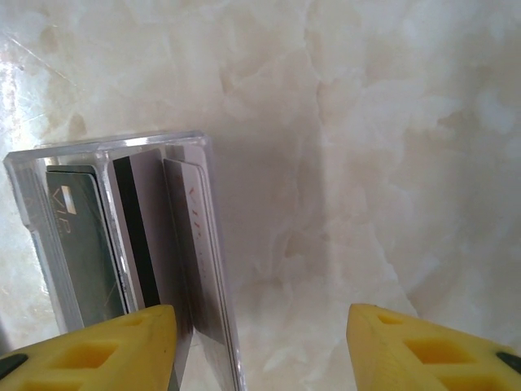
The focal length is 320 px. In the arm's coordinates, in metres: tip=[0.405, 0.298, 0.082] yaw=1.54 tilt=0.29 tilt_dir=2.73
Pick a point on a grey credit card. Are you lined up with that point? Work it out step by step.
Grey credit card: at (73, 191)
Going straight down, the gripper lands at: (246, 244)
Gap right in the image ≈ -0.065 m
Gap up in the image ≈ 0.034 m
Image right, in the arm's axes = (cos(yaw), sin(yaw)) = (cos(1.54), sin(1.54)) = (0.031, 1.000)
Image up, in the arm's axes = (-sin(yaw), cos(yaw)) = (-1.000, 0.031)
Move = gap right × image right + gap up × image up = -0.065 × (0.031, 1.000) + 0.034 × (-1.000, 0.031) = (-0.036, -0.064) m
Goal = tip + move = (0.405, 0.298) + (-0.036, -0.064) = (0.369, 0.234) m
Distance to move = √((-0.036)² + (-0.064)²) = 0.073 m
Lined up (within 0.02 m)? 0.073 ≥ 0.02, so no
